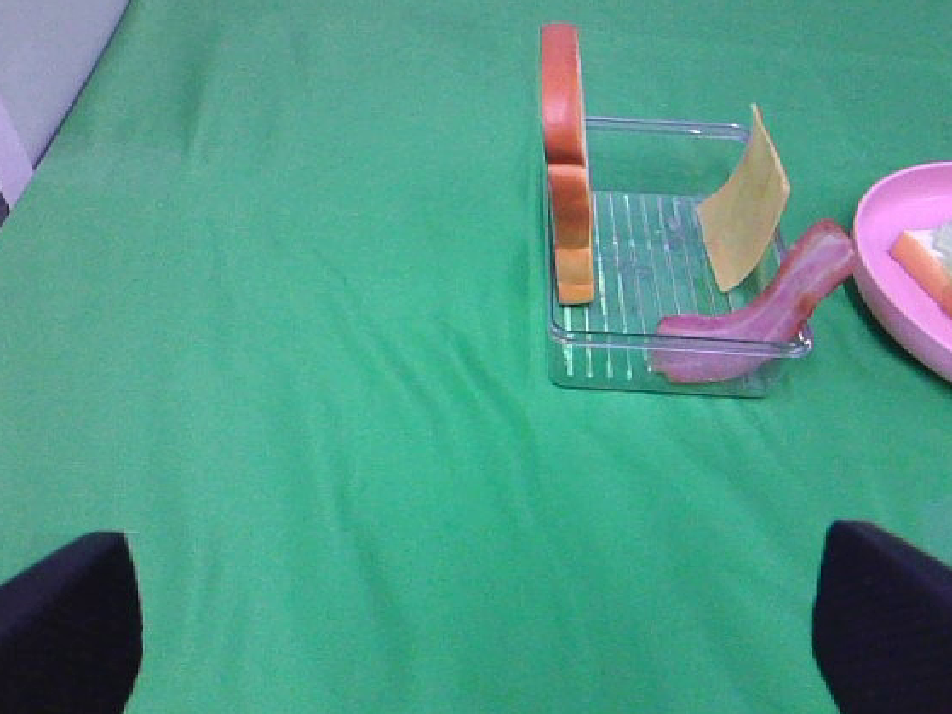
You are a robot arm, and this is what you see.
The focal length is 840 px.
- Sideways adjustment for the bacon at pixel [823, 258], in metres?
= right by 0.180
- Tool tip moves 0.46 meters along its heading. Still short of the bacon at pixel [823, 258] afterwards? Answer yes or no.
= No
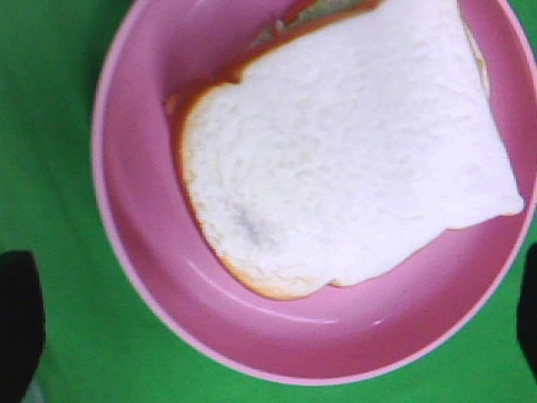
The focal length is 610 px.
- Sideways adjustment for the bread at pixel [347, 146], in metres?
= right by 0.029
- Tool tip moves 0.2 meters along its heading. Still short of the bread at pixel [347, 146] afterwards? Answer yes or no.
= No
